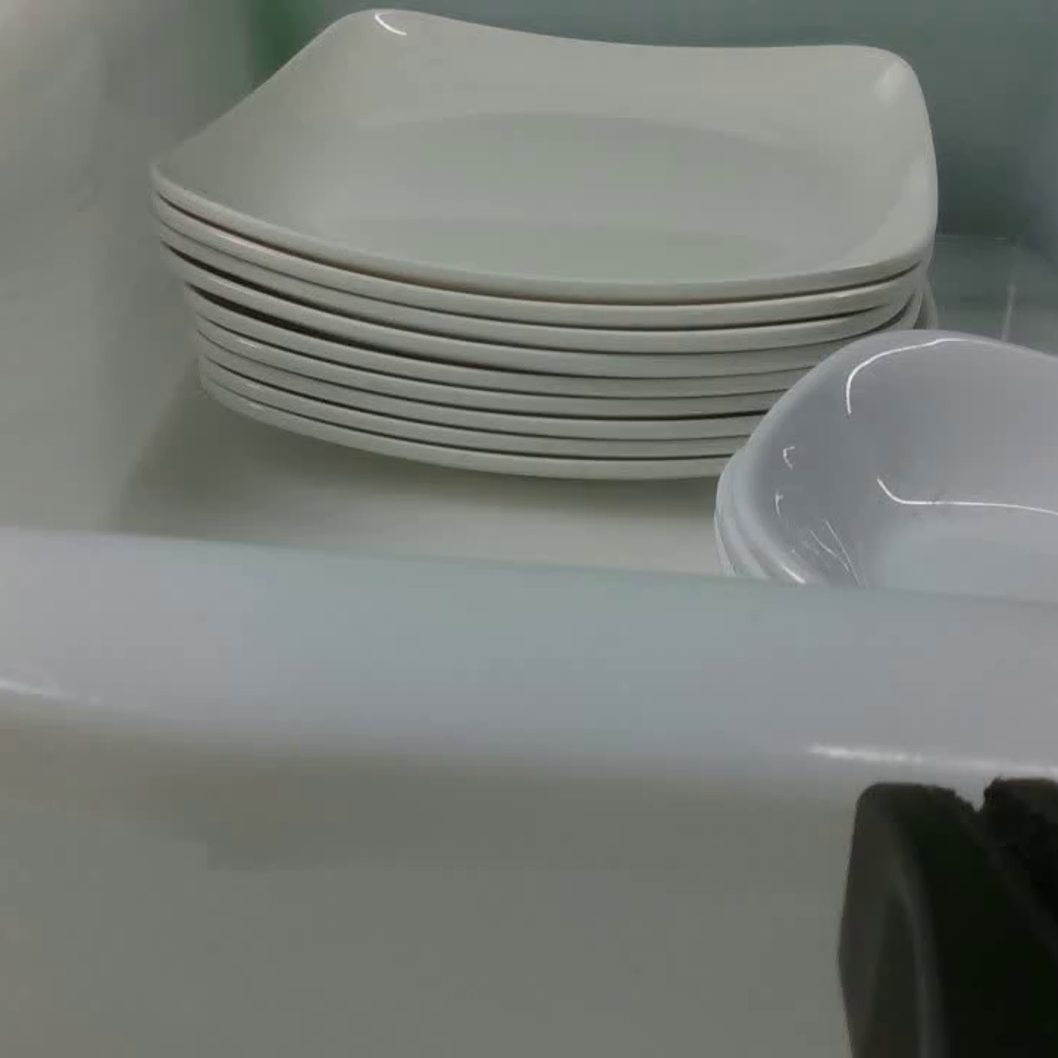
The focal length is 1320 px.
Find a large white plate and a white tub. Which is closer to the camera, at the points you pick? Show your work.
Large white plate: pixel (459, 156), depth: about 48.1 cm
White tub: pixel (119, 758), depth: about 12.6 cm
Compare the depths: 12.6 < 48.1
Answer: white tub
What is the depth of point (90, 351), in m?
0.391
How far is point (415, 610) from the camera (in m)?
0.132
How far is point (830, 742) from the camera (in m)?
0.119
